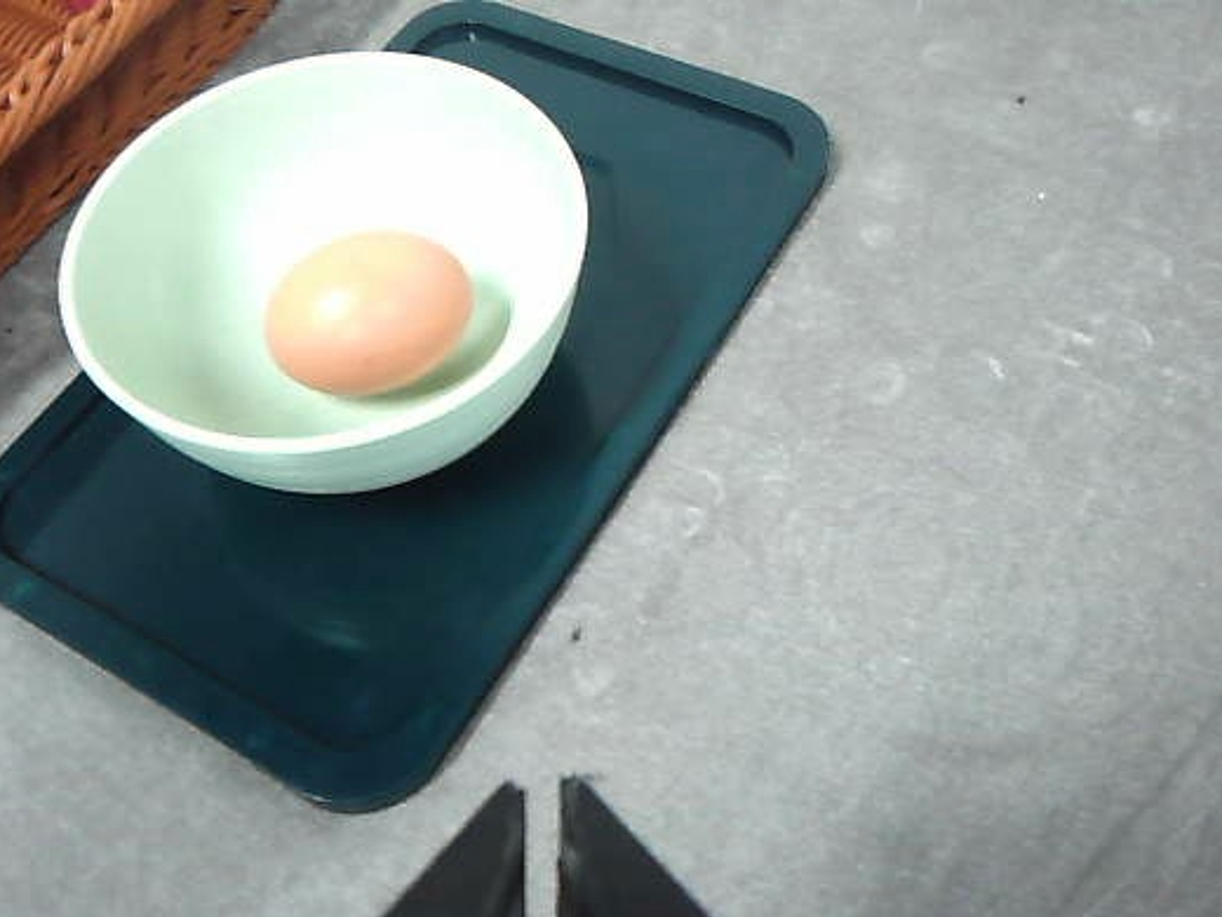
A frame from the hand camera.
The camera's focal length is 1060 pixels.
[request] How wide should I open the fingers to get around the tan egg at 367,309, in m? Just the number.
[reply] 0.056
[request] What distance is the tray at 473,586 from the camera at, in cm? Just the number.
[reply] 28.5
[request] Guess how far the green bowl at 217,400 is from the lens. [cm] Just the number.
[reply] 29.5
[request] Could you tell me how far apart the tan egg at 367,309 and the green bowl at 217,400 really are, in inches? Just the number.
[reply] 2.0
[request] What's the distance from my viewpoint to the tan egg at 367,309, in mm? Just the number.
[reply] 286
